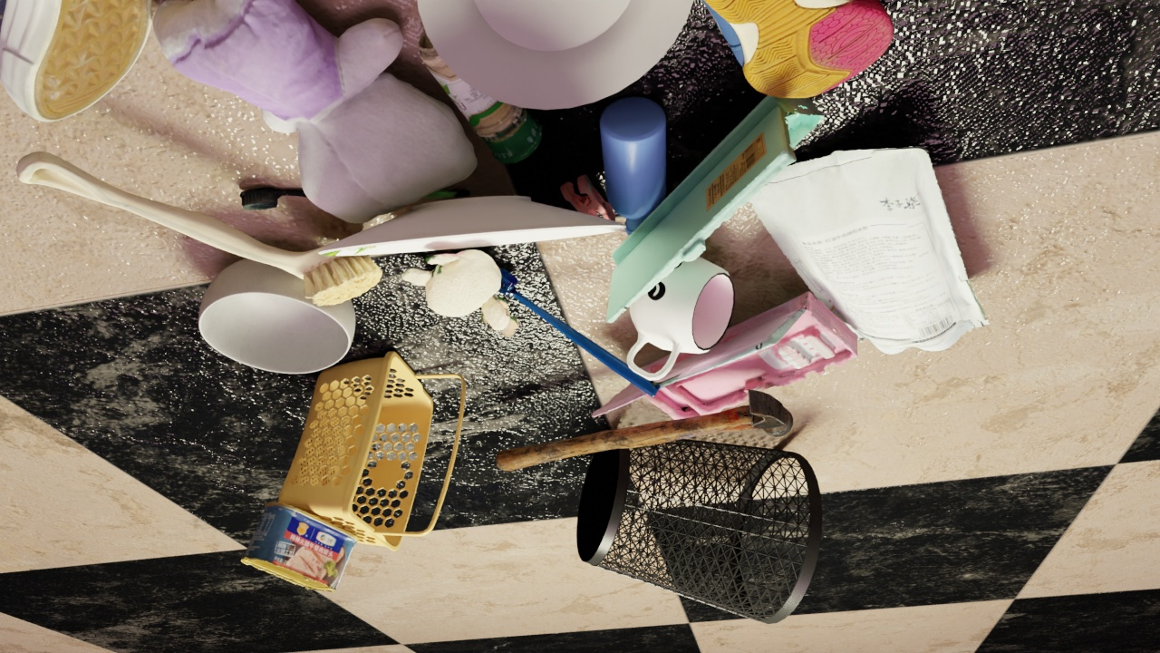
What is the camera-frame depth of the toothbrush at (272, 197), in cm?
68.3
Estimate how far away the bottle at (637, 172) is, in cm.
64.9
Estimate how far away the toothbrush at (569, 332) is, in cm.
77.5
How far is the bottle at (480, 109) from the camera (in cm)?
57.9
